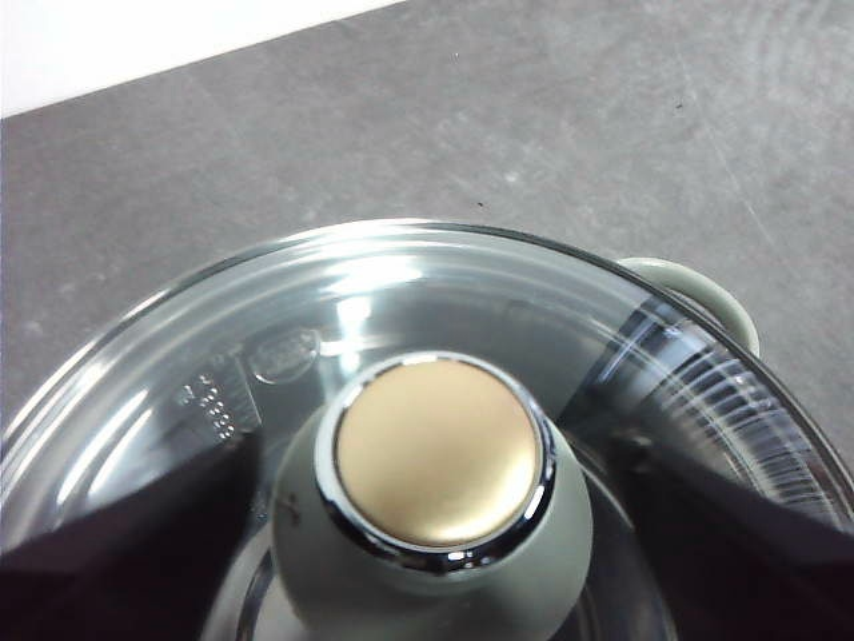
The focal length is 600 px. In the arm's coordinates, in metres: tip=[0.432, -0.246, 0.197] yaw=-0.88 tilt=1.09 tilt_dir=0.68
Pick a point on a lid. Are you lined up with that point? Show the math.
Lid: at (235, 353)
Spot straight below the gripper: (436, 444)
Offset right in the picture: about -0.068 m
Offset up in the picture: about 0.062 m
Picture right, in the arm's axes = (cos(yaw), sin(yaw)) = (cos(-0.88), sin(-0.88)) = (0.637, -0.771)
Picture up, in the arm's axes = (-sin(yaw), cos(yaw)) = (0.771, 0.637)
Move = offset right * picture right + offset up * picture up = -0.068 * (0.637, -0.771) + 0.062 * (0.771, 0.637) = (0.004, 0.092) m
Goal = tip + move = (0.432, -0.246) + (0.004, 0.092) = (0.436, -0.154) m
Length of the move = sqrt(0.004^2 + 0.092^2) = 0.092 m
Lined up (within 0.02 m)? 0.092 >= 0.02, so no
